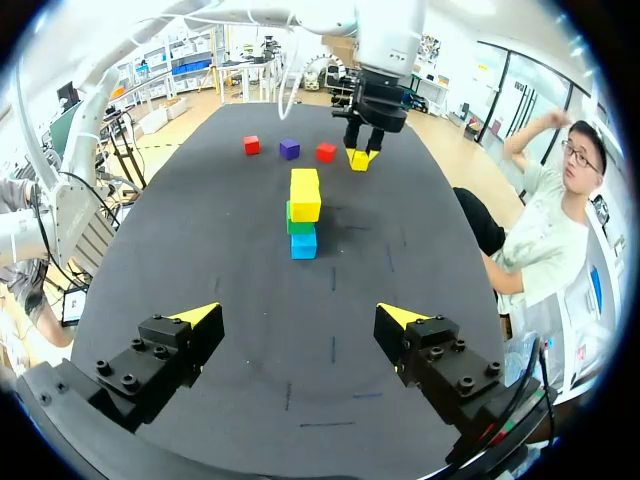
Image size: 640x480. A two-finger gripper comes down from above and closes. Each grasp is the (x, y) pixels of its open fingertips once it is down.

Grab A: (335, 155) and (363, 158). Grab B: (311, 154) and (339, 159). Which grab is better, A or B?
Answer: B

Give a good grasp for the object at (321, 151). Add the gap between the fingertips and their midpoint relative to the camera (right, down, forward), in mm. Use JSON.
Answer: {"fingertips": [[310, 155], [340, 157]], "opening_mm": 63, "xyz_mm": [37, -158, 414]}

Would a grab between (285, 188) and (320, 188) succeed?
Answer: Yes

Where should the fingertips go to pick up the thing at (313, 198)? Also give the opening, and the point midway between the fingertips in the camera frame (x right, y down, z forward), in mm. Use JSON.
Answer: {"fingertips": [[282, 203], [324, 204]], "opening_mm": 51, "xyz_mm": [-5, -35, 252]}

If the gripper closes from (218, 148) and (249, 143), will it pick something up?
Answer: No

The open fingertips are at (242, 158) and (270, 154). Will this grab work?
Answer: No

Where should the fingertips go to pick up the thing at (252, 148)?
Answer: [[240, 150], [264, 146]]

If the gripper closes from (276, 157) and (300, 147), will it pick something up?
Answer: Yes

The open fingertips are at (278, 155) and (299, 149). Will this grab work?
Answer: Yes

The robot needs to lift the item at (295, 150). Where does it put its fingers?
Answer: [[271, 156], [305, 149]]

